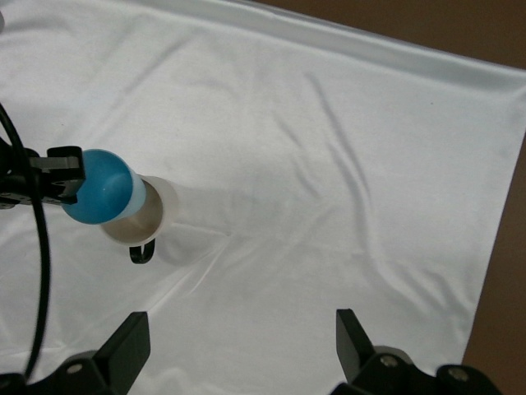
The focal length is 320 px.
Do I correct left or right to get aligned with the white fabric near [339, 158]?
Right
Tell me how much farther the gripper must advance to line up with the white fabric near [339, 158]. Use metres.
0.337 metres
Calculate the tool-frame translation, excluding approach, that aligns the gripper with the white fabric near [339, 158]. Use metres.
Right: 0.128 metres / up: 0.083 metres
